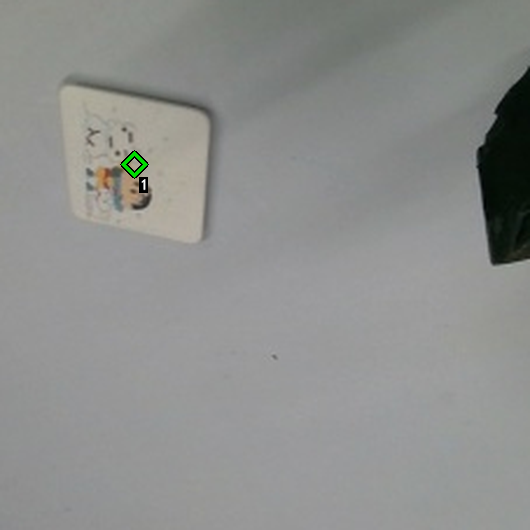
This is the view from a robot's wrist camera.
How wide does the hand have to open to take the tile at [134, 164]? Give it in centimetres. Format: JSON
{"result_cm": 5.7}
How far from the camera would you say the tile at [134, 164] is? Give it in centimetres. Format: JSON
{"result_cm": 19.2}
